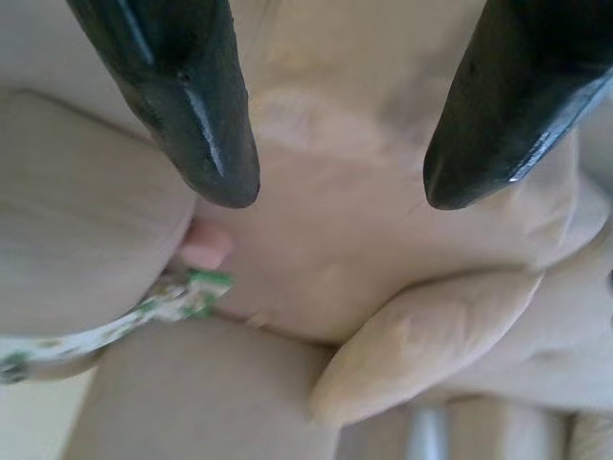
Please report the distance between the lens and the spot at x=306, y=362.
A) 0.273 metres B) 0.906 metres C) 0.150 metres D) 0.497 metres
B) 0.906 metres
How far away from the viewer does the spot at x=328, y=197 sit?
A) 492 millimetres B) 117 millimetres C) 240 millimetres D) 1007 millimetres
A) 492 millimetres
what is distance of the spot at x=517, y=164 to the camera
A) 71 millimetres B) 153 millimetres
A) 71 millimetres
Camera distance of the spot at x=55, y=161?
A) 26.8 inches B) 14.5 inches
B) 14.5 inches
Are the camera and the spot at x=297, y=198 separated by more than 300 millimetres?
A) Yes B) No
A) Yes
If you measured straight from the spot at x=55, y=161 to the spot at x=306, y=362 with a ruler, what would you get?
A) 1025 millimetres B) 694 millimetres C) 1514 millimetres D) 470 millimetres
B) 694 millimetres
